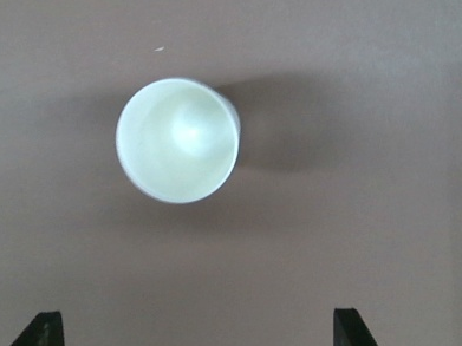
pointing at the cup near (176, 134): required horizontal and vertical move Answer: 28 mm left; 50 mm up.
Would the cup near (176, 134) remain out ahead of the end effector after it moves 100 mm forward? Yes or no? Answer: Yes.
